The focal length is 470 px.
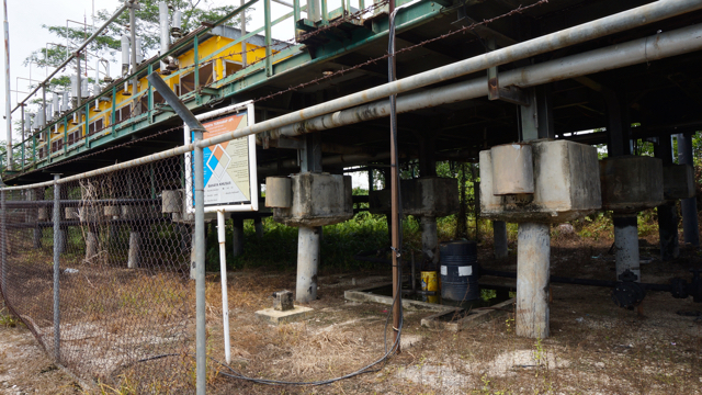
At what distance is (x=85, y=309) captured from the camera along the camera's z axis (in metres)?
8.04

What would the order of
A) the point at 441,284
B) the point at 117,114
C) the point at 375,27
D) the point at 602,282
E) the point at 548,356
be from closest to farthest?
the point at 548,356
the point at 375,27
the point at 602,282
the point at 441,284
the point at 117,114

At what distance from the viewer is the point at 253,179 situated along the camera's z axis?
4648 mm

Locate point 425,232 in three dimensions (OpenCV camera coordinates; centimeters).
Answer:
(175, 82, 1099)

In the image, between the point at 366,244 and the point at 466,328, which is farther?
the point at 366,244

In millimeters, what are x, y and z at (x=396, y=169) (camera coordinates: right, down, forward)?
(530, -325, 5418)

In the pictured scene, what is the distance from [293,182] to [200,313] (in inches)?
246

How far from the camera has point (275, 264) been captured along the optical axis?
47.8 ft

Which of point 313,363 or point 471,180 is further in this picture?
point 471,180

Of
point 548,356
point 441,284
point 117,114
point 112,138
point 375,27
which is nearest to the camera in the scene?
point 548,356

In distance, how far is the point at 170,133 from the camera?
1298cm

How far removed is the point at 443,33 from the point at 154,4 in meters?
28.6

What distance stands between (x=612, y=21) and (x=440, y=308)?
6473mm

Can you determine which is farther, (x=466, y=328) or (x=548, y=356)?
(x=466, y=328)

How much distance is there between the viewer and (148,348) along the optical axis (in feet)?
19.2

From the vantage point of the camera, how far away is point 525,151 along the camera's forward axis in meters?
5.56

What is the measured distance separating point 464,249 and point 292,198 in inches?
131

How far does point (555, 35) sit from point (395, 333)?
4304 millimetres

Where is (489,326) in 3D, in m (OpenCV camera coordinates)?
(1.99, 1.85, 6.68)

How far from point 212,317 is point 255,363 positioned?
102 inches

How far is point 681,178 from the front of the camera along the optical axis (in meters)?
10.1

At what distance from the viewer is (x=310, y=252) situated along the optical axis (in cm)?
917

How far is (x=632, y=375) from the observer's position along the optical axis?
4566mm
